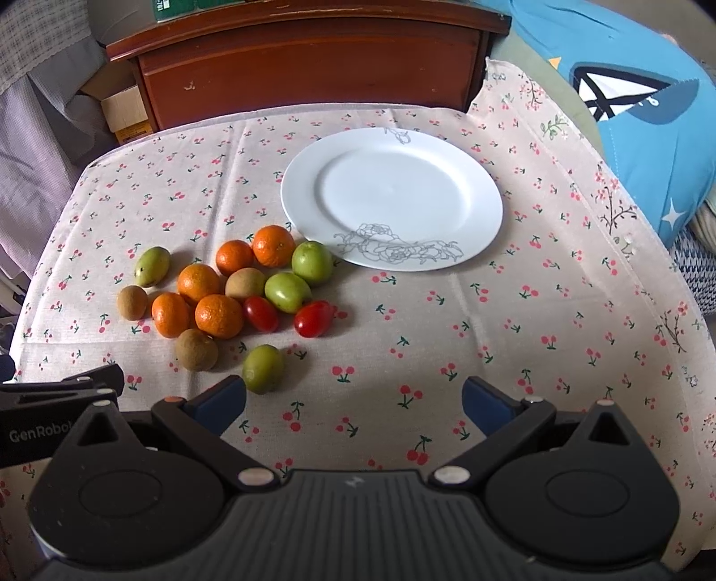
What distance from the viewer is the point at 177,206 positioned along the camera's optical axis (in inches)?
11.51

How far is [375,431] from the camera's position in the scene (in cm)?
18.7

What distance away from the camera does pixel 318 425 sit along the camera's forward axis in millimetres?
188

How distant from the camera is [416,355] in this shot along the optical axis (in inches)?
8.43

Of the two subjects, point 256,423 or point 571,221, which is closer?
point 256,423

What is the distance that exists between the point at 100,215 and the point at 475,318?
39.7cm

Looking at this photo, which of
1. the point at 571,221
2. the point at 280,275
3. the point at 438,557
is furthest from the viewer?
the point at 571,221

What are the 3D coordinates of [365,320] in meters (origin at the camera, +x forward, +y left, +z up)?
(0.228, -0.008, -0.013)

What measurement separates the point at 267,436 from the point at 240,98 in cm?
38.9

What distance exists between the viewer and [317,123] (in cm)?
36.7

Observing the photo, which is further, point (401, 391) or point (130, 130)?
point (130, 130)

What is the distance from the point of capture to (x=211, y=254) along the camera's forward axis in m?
0.258

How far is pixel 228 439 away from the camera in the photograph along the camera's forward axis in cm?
18.1

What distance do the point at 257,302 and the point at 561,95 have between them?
1.116 feet

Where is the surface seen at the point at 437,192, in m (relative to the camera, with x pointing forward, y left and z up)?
(0.299, -0.080, 0.103)

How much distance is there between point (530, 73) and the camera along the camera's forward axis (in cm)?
26.9

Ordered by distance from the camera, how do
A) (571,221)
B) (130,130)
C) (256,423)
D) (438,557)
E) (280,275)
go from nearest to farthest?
(438,557)
(256,423)
(280,275)
(571,221)
(130,130)

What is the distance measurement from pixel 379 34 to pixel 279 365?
1.232 ft

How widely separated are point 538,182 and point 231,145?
0.354 meters

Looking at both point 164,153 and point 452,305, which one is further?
point 164,153

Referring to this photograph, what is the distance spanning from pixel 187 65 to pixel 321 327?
0.358 m

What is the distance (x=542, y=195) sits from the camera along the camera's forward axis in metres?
0.303

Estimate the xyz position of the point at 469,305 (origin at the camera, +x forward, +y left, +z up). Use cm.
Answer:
(23.6, -8.5, -0.3)
